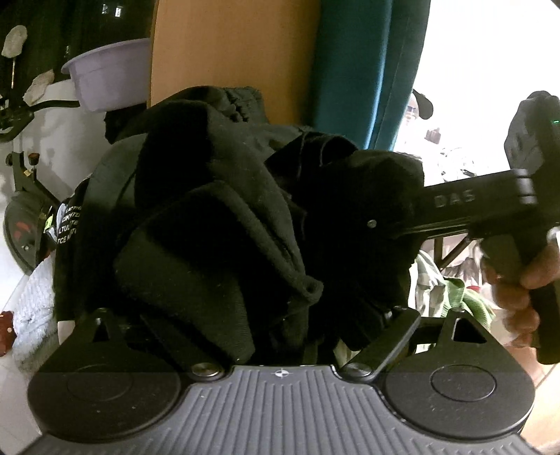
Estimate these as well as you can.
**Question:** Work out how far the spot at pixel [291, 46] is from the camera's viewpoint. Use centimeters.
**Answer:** 29.8

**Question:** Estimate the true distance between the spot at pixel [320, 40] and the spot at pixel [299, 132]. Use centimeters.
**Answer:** 13.4

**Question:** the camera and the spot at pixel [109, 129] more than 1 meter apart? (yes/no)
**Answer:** No.

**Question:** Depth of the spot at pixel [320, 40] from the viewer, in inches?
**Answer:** 10.5

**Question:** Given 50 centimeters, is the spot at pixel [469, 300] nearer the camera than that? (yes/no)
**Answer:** Yes.

